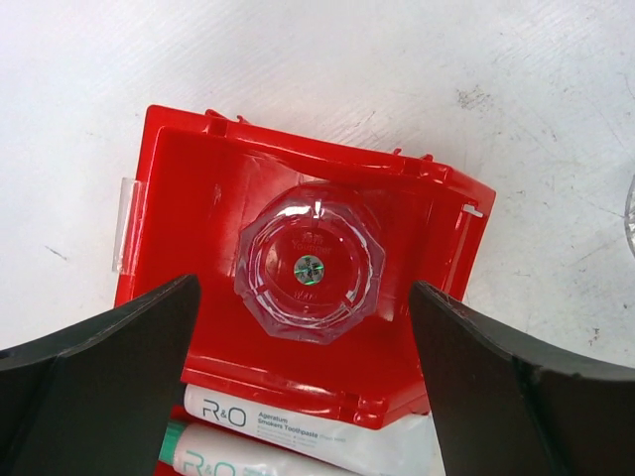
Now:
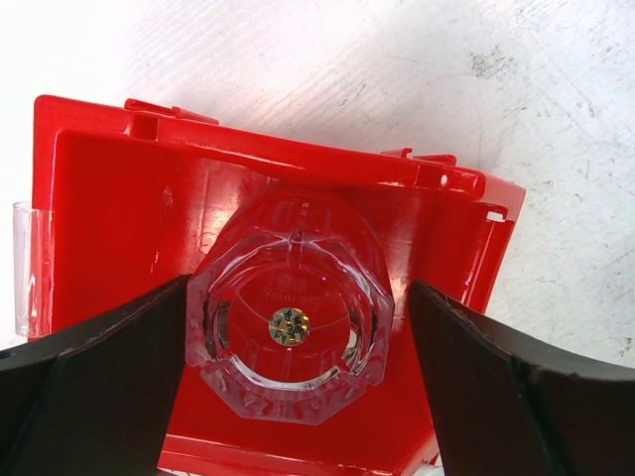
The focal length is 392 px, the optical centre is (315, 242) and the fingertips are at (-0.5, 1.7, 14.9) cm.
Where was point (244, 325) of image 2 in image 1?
[277, 267]
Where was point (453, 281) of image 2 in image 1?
[438, 263]
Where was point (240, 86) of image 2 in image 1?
[279, 110]
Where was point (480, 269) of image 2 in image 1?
[460, 254]
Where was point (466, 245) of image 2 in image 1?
[449, 233]
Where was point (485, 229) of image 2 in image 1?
[462, 219]
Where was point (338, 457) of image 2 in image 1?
[341, 385]
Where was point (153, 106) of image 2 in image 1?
[222, 116]
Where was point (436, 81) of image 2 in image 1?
[430, 110]
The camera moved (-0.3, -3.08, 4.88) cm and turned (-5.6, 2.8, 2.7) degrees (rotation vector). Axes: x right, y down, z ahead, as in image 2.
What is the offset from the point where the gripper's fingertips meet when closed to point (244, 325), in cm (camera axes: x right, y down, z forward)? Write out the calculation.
In image 1: (277, 267)
Lens distortion: small
Without the rotation = (277, 267) rotated by (5.6, -2.8, -2.7) degrees = (258, 231)
Parallax in y = 231 - 325 = -94 px
Pixels from centre = 231 - 242 = -11 px
Depth = (focal length * move down - pixels from centre * move ahead) / parallax = (392 * (-3.08) - (-11) * 4.88) / (-94) = (-1207.36 - (-53.68)) / (-94) = -1153.68 / (-94) = 12.3 cm
Right of the camera = (x - centre x) * depth / focal length = (244 - 315) * 12.3 / 392 = -2.2 cm
Down from the camera = (y - centre y) * depth / focal length = (325 - 242) * 12.3 / 392 = 2.6 cm
From the fingertips = (right, down, depth) - fingertips = (-2.2, 2.6, 12.3) - (-0.5, 1.7, 14.9) = (-1.7, 0.9, -2.6) cm
Would closing now pinch that exact spot? maybe
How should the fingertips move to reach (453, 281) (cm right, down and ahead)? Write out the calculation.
In image 1: (438, 263)
Lens distortion: small
Without the rotation = (438, 263) rotated by (5.6, -2.8, -2.7) degrees = (417, 219)
Parallax in y = 219 - 281 = -62 px
Pixels from centre = 219 - 242 = -23 px
Depth = (focal length * move down - pixels from centre * move ahead) / parallax = (392 * (-3.08) - (-23) * 4.88) / (-62) = (-1207.36 - (-112.24)) / (-62) = -1095.12 / (-62) = 17.7 cm
Right of the camera = (x - centre x) * depth / focal length = (453 - 315) * 17.7 / 392 = 6.2 cm
Down from the camera = (y - centre y) * depth / focal length = (281 - 242) * 17.7 / 392 = 1.8 cm
From the fingertips = (right, down, depth) - fingertips = (6.2, 1.8, 17.7) - (-0.5, 1.7, 14.9) = (6.7, 0.1, 2.8) cm
Would closing now pinch that exact spot? no
